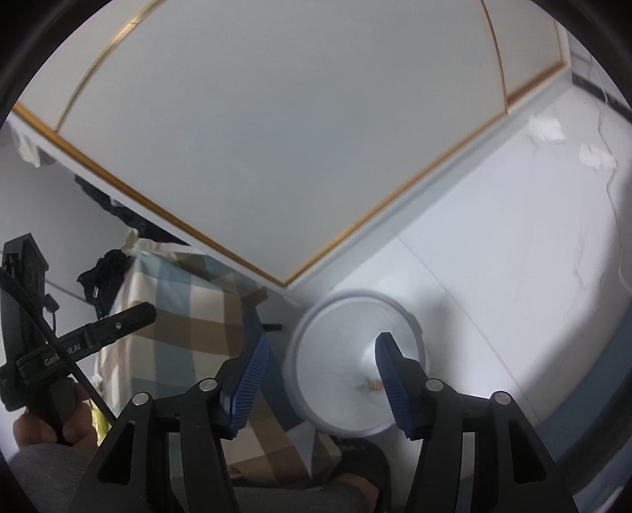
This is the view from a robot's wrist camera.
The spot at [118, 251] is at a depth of 113.3 centimeters.
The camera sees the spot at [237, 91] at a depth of 23.2 centimeters.
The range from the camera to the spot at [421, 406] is 7.0 centimeters.
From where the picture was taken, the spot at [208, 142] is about 26.7 centimeters away.
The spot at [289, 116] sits 29.0 centimeters from the camera.
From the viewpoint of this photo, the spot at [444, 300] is 47.4 centimeters away.
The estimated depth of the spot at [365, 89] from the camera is 29.3 centimeters.
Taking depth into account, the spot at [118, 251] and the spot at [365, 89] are 160.3 centimeters apart.
